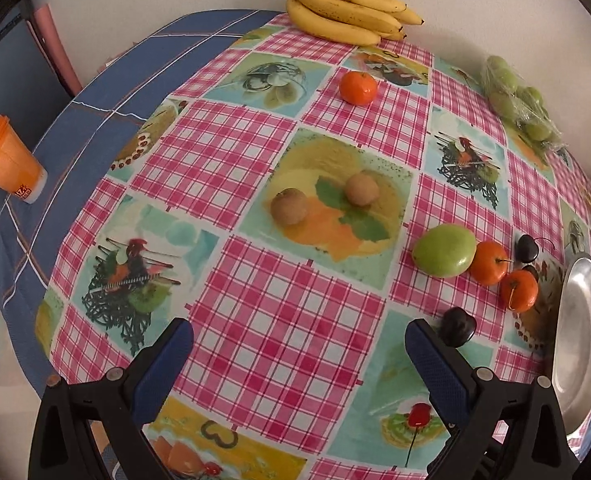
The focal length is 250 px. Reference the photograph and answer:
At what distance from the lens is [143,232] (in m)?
0.180

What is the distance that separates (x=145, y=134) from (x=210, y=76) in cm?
11.1

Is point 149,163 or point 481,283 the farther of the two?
point 149,163

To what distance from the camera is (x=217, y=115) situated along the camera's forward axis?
22.5 centimetres

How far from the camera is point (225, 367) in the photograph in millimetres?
145

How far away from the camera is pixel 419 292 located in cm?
16.7

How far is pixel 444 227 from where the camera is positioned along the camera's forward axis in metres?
0.154

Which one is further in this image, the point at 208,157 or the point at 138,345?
the point at 208,157

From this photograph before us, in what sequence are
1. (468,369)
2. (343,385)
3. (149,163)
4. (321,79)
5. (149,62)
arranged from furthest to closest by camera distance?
(149,62) > (321,79) > (149,163) > (343,385) > (468,369)

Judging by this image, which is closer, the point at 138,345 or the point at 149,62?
the point at 138,345

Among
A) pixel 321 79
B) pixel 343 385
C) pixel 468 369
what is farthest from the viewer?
pixel 321 79

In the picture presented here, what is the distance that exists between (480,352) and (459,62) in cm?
47.0

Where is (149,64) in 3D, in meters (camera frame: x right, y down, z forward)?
(-0.239, -0.290, 0.283)

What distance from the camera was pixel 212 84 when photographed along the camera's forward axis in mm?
247

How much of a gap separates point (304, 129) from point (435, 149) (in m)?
0.135

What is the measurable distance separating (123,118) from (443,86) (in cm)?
43.2

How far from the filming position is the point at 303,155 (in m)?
0.206

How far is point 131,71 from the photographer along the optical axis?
0.918 feet

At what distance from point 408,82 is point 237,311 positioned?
0.330 meters

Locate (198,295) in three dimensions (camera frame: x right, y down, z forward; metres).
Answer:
(-0.067, 0.038, 0.163)

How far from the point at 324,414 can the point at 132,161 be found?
0.278 m

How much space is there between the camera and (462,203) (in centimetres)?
19.5

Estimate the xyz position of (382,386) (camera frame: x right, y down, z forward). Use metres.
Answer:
(0.060, 0.100, 0.143)
